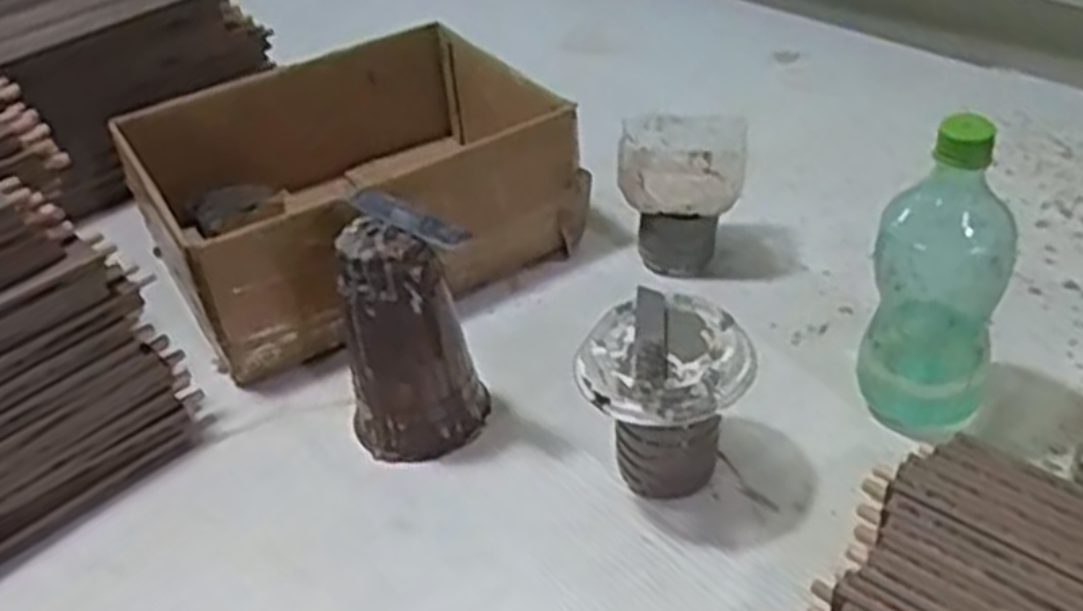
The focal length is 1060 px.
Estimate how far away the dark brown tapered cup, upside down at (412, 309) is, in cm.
69.9
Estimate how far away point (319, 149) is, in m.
0.813
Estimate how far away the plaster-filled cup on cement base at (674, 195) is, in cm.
85.3
